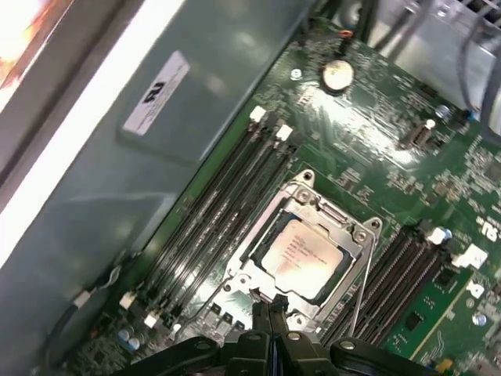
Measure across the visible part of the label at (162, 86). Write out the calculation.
True size ≈ 3.1 cm
Edge pixels: (132, 131), (183, 57)
Size in the image = √((183 - 132)² + (131 - 57)²) = 90 px
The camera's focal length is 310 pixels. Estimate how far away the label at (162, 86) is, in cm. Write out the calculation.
Depth = focal length · true size / size in the image = 310 · 3.1 / 90 = 10.7 cm
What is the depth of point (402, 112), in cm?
21.0
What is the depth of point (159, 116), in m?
0.12
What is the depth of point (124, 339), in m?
0.21
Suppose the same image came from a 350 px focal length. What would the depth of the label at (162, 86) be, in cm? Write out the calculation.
Depth = focal length · true size / size in the image = 350 · 3.1 / 90 = 12.1 cm
